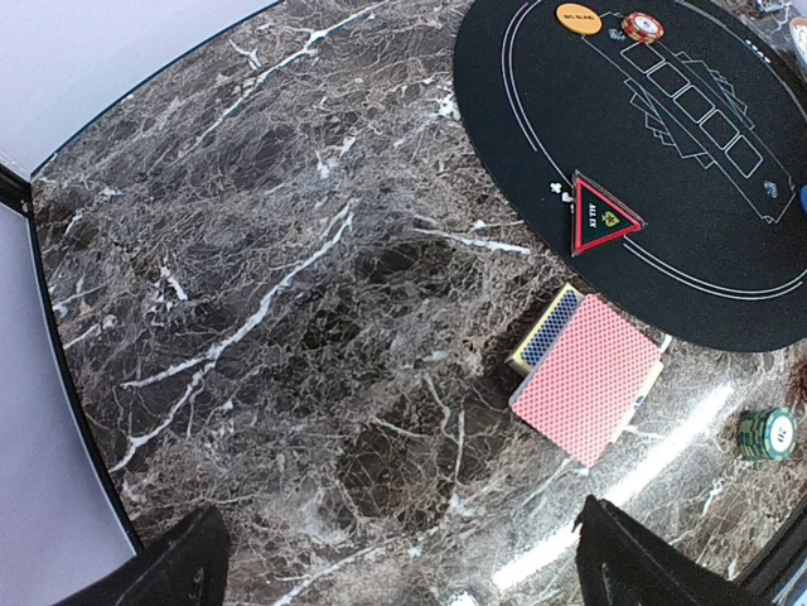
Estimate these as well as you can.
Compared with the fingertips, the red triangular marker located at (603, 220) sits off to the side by 15.4 cm to the right.
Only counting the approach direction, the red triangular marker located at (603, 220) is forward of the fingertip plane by 23.2 cm.
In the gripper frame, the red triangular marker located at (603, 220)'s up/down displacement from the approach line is 2.5 cm up.
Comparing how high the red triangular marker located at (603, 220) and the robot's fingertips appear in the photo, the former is higher.
